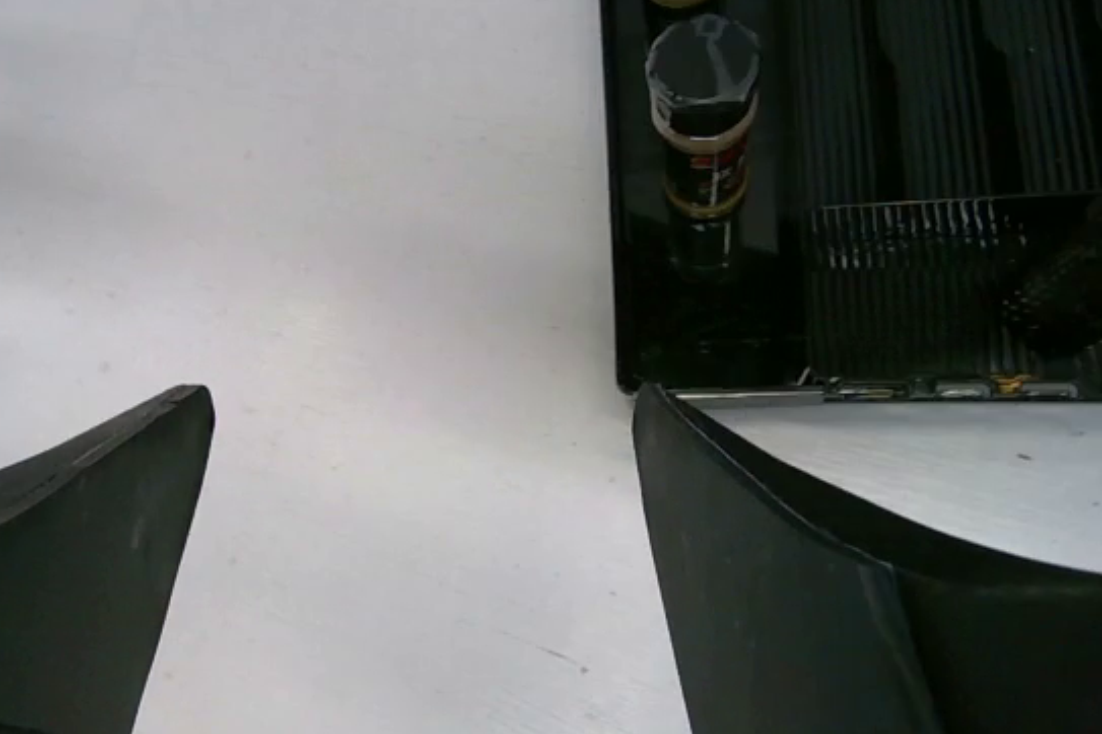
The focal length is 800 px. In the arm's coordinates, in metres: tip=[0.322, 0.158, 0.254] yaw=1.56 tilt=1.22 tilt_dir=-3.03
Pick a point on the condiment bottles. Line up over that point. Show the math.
Condiment bottles: pixel (703, 90)
Spot straight below the gripper: (592, 504)
Gap right in the image ≈ 0.061 m
Gap up in the image ≈ 0.135 m
Image right, in the arm's axes = (cos(yaw), sin(yaw)) = (cos(1.56), sin(1.56)) = (0.011, 1.000)
Image up, in the arm's axes = (-sin(yaw), cos(yaw)) = (-1.000, 0.011)
Move = gap right × image right + gap up × image up = 0.061 × (0.011, 1.000) + 0.135 × (-1.000, 0.011) = (-0.134, 0.062) m
New position = tip + move = (0.322, 0.158) + (-0.134, 0.062) = (0.188, 0.220) m
Length of the move = √((-0.134)² + 0.062²) = 0.148 m
Lined up before the move (within 0.02 m)? 0.148 ≥ 0.02, so no
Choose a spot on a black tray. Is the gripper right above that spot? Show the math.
Black tray: pixel (622, 222)
Spot straight below the gripper: (592, 504)
Gap right in the image ≈ 0.021 m
Gap up in the image ≈ 0.133 m
Image right, in the arm's axes = (cos(yaw), sin(yaw)) = (cos(1.56), sin(1.56)) = (0.011, 1.000)
Image up, in the arm's axes = (-sin(yaw), cos(yaw)) = (-1.000, 0.011)
Move = gap right × image right + gap up × image up = 0.021 × (0.011, 1.000) + 0.133 × (-1.000, 0.011) = (-0.133, 0.022) m
New position = tip + move = (0.322, 0.158) + (-0.133, 0.022) = (0.189, 0.180) m
Length of the move = √((-0.133)² + 0.022²) = 0.135 m
Lined up (within 0.02 m)? 0.135 ≥ 0.02, so no
